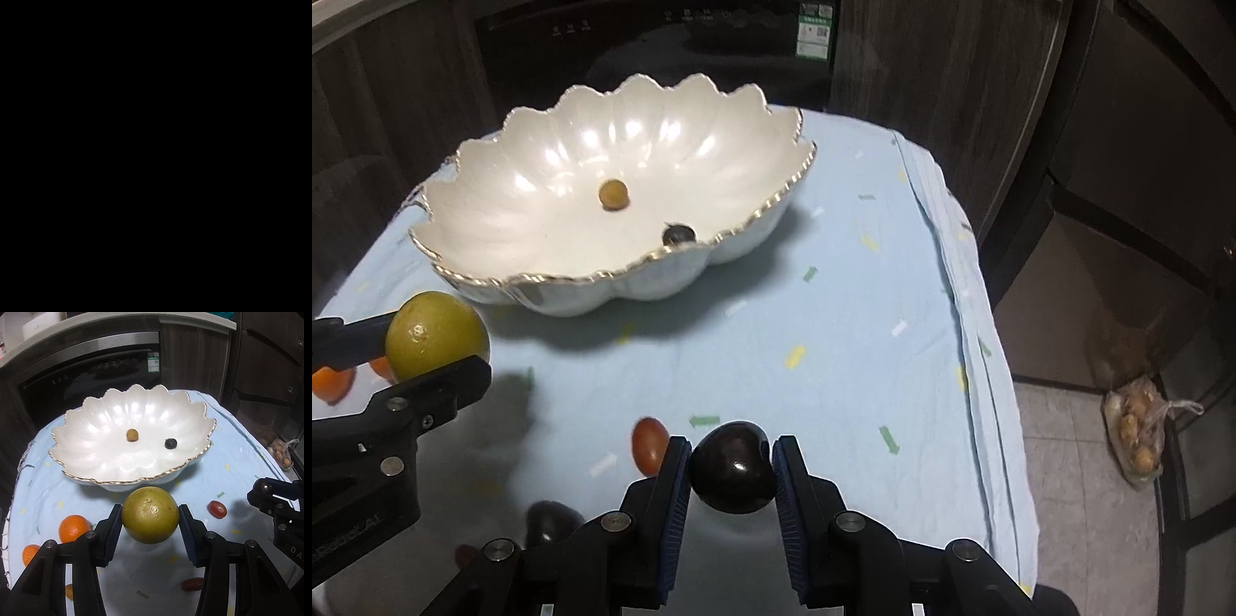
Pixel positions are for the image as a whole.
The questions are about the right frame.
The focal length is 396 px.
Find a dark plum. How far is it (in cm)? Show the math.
Location: (732, 467)
Endpoints: (721, 425), (740, 514)
Apparent size = √((740 − 721)² + (514 − 425)²) = 91 px
Real size ≈ 2.7 cm
Depth = focal length × real size / apparent size = 396 × 2.7 / 91 = 11.7 cm
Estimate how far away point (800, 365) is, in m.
0.20
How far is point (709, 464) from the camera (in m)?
0.11
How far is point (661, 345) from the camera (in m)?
0.21
